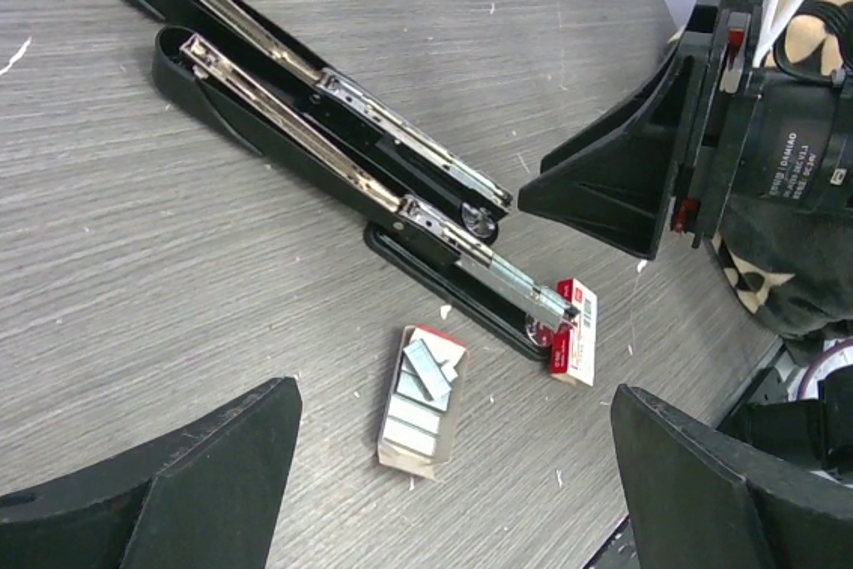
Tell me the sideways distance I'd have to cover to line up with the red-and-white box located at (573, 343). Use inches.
3.0 inches right
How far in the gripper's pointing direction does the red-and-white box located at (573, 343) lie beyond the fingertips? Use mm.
161 millimeters
